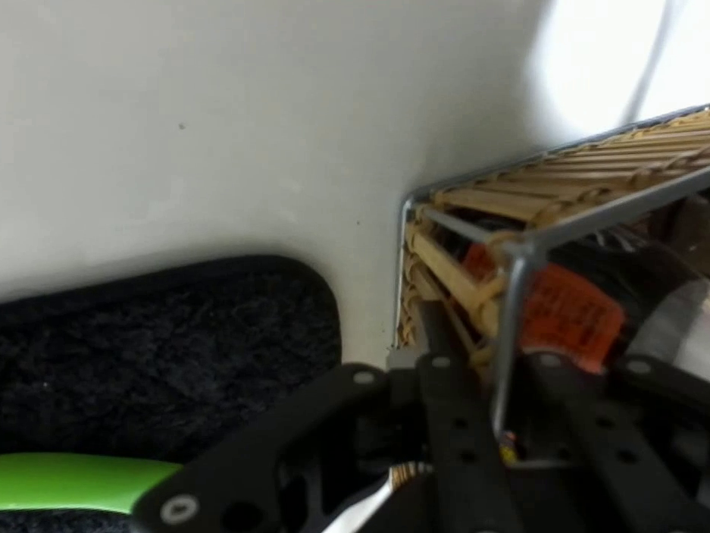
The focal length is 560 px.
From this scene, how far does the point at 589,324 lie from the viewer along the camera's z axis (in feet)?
0.593

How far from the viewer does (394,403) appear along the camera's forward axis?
12.0 centimetres

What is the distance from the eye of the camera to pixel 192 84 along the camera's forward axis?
0.490 ft

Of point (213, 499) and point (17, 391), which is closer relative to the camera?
point (213, 499)

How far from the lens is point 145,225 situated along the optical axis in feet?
0.521

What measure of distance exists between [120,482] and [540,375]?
0.126m

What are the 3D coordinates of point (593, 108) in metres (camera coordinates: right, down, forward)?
(0.113, -0.075, 0.264)

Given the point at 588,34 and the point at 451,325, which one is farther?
the point at 588,34

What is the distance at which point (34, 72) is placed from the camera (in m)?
0.127

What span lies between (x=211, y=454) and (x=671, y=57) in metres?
0.300

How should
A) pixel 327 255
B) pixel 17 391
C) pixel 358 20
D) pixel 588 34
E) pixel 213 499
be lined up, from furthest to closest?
pixel 588 34, pixel 327 255, pixel 358 20, pixel 17 391, pixel 213 499

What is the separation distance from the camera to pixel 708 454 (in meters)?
0.104

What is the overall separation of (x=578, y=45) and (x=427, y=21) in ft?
0.291

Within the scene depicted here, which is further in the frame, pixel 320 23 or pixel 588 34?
pixel 588 34

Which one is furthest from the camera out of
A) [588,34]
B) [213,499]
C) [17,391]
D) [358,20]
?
[588,34]

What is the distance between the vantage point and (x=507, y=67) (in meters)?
0.218

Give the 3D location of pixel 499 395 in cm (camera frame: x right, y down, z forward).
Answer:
(3.3, 2.9, 12.7)

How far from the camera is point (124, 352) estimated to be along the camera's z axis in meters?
0.161

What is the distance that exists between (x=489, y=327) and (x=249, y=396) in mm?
99

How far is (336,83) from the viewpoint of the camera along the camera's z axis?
17.6 cm

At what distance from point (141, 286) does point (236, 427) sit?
0.226 ft

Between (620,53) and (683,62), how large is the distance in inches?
2.45

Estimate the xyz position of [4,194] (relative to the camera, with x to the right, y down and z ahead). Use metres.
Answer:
(-0.084, -0.017, 0.134)
